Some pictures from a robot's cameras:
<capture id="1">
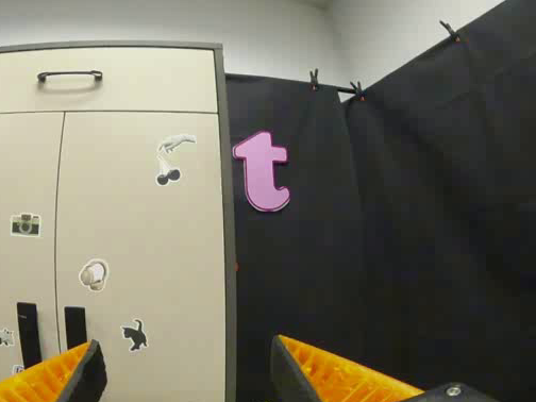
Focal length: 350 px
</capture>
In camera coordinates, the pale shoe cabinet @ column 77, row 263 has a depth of 18.0 inches.
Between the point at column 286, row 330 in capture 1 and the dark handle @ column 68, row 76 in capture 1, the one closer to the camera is the dark handle @ column 68, row 76 in capture 1.
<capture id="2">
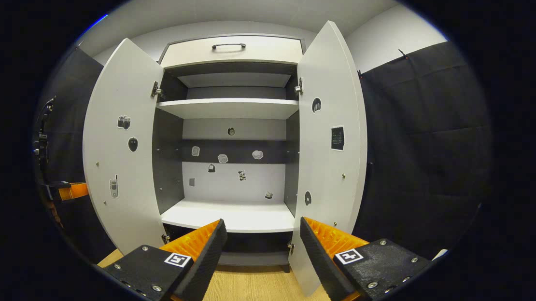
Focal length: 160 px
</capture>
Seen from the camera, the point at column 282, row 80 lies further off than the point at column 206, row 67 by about 7.2 inches.
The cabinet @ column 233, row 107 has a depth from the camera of 22.7 inches.
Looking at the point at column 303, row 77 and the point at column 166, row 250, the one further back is the point at column 303, row 77.
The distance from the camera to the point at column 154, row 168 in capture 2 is 18.0 inches.
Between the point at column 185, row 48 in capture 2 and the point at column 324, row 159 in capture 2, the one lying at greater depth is the point at column 185, row 48 in capture 2.
